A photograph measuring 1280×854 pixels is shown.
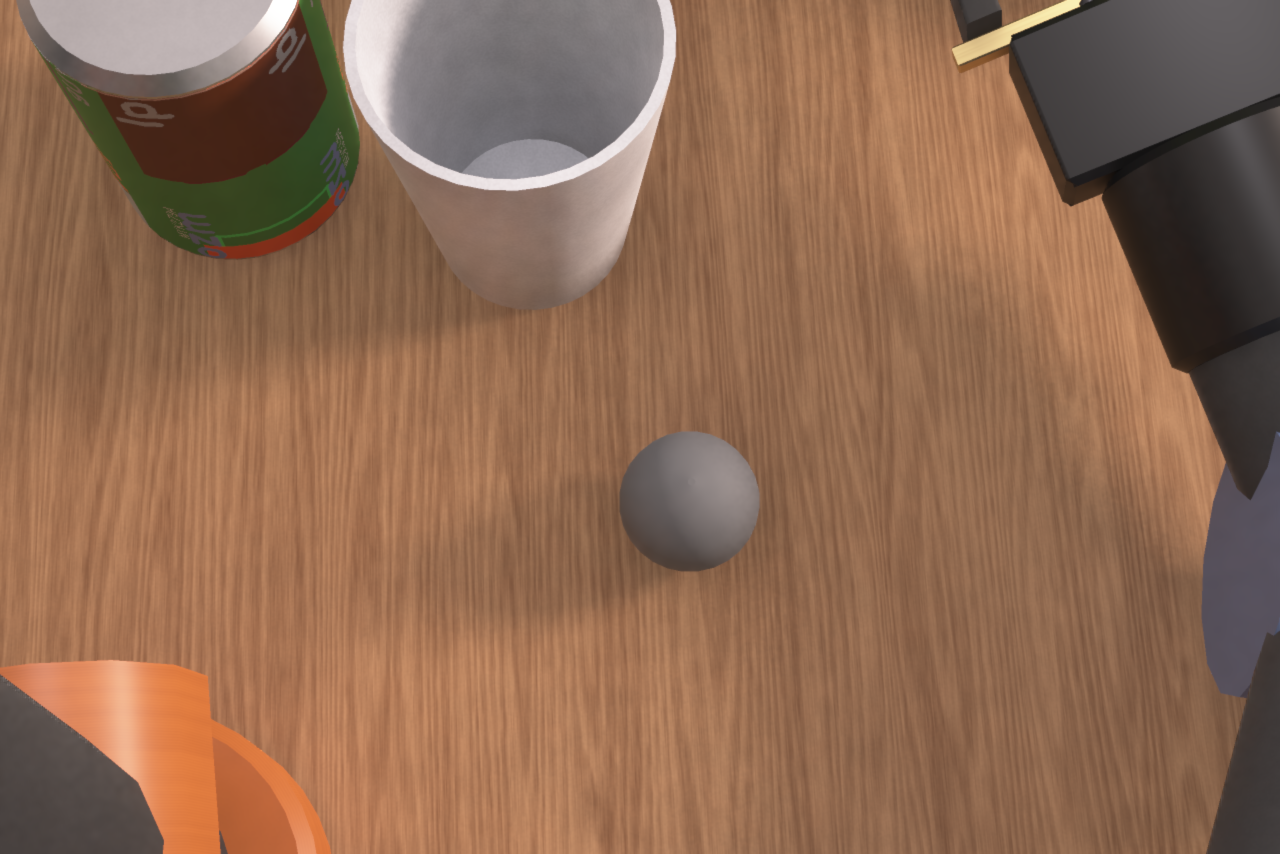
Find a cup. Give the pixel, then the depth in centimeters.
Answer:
[516,124], 55.6 centimeters

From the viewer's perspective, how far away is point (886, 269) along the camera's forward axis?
0.555 m

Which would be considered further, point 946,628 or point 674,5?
point 674,5

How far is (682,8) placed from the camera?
1.913 ft

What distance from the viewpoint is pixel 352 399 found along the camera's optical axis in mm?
541

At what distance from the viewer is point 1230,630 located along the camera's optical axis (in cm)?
48.3

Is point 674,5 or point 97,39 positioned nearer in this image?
point 97,39

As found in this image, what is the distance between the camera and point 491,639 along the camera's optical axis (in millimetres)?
519

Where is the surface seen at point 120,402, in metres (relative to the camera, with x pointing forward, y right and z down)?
(0.540, -0.155, -0.007)

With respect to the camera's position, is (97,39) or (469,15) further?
(469,15)

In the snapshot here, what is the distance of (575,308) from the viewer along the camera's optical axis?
55.1 centimetres

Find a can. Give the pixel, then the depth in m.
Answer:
(209, 113), 0.466 m

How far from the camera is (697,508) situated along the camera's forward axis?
0.491 m

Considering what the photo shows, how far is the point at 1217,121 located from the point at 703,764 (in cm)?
22.1

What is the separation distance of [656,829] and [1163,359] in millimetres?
207

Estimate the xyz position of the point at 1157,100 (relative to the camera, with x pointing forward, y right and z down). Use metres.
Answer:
(0.483, 0.138, -0.087)

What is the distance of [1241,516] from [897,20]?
0.650 feet

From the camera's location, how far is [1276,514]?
45.7cm

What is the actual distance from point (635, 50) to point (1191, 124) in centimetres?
14.9
